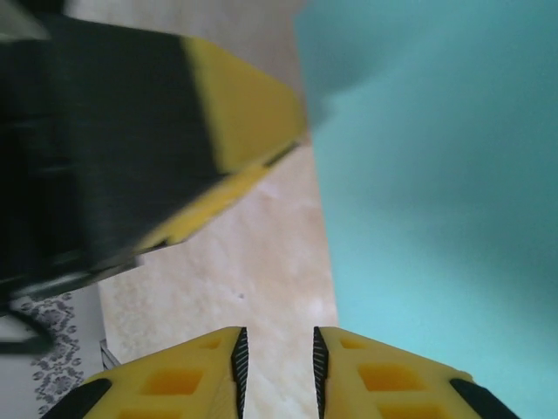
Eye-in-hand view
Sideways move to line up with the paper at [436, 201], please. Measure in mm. 56 millimetres right
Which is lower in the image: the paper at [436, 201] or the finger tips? the finger tips
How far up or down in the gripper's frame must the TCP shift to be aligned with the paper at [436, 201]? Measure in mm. 23 millimetres up
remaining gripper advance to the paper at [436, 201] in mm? 43 millimetres
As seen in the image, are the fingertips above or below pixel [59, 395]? above
